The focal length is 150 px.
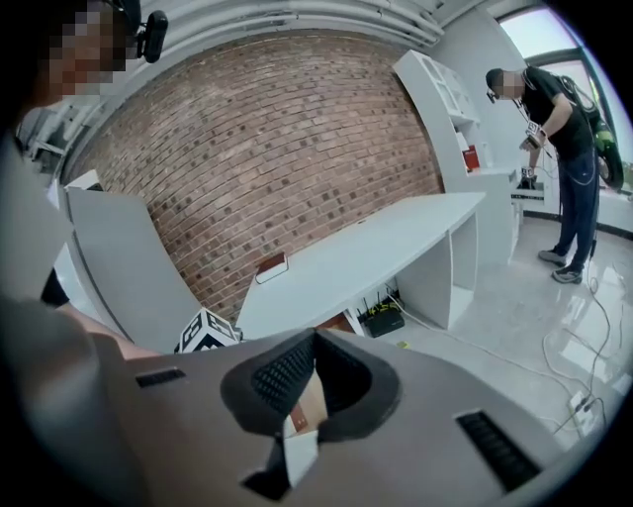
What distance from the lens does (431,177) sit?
1.089 metres

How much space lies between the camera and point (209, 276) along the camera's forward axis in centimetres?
78.2

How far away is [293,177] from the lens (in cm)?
80.0

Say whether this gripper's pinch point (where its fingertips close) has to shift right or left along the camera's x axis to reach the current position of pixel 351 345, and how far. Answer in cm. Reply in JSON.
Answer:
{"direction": "right", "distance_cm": 2.6}

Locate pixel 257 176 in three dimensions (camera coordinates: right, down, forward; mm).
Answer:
(-346, -432, 745)

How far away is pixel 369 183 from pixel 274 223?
2.241ft

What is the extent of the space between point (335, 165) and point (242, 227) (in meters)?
0.673

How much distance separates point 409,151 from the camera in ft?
3.189

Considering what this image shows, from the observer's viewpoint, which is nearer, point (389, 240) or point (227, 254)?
point (389, 240)

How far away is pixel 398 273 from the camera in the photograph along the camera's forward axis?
100.8 centimetres

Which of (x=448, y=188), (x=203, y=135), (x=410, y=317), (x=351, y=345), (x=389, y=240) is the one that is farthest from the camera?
(x=448, y=188)

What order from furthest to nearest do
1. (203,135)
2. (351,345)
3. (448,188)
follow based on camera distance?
1. (448,188)
2. (203,135)
3. (351,345)

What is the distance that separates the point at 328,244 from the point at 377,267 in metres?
0.414

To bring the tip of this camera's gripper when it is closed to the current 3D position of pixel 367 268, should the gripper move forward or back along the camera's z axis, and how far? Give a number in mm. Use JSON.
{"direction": "forward", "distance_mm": 312}

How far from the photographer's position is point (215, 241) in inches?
29.67

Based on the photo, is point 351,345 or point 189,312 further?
point 189,312

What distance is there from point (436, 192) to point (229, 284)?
1863mm

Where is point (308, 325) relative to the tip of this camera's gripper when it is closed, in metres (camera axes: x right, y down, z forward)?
(-0.019, 0.114, 0.221)

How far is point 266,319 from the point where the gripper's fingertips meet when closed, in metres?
0.349

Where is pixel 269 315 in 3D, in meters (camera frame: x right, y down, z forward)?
(-0.146, 0.181, 0.407)

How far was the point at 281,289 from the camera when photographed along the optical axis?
53.0 centimetres

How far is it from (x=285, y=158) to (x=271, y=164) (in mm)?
87

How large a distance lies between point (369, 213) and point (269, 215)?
656 millimetres

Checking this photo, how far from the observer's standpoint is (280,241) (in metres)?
0.861

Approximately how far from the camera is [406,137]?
94.0cm

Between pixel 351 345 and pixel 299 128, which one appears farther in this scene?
pixel 299 128

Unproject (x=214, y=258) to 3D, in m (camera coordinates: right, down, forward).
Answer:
(-0.621, 0.031, 0.772)
